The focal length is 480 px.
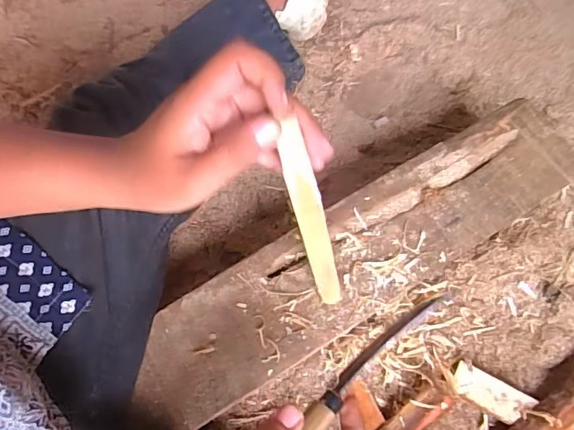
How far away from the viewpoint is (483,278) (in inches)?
23.91

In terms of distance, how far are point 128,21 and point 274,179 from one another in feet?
1.454

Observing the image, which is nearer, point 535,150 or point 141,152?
point 141,152

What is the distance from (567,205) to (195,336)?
1.702 ft

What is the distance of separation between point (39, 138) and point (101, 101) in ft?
0.653

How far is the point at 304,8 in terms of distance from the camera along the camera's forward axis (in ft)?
2.508

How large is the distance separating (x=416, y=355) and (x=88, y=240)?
39.2 cm

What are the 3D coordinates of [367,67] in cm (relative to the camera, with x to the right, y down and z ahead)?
(13.1, -24.1, 78.8)

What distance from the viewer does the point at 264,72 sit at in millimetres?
279

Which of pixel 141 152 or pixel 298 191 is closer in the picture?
pixel 141 152

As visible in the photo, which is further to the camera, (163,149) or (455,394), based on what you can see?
(455,394)

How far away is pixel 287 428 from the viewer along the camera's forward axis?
0.295m

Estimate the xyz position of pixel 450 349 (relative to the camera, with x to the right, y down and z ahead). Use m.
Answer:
(0.198, 0.163, 0.580)

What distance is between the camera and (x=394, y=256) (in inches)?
19.86

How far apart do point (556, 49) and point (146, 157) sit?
75.3 centimetres

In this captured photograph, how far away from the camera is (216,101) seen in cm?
28.5

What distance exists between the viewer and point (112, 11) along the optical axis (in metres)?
0.884

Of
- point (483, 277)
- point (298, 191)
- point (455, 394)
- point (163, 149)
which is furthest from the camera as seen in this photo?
point (483, 277)

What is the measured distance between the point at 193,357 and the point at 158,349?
36mm

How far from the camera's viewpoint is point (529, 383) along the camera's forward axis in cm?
57.2

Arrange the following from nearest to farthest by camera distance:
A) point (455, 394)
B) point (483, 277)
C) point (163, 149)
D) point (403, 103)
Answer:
point (163, 149)
point (455, 394)
point (483, 277)
point (403, 103)

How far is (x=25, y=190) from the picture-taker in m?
0.313

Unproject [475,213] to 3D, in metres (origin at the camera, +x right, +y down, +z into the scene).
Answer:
(0.206, -0.002, 0.529)
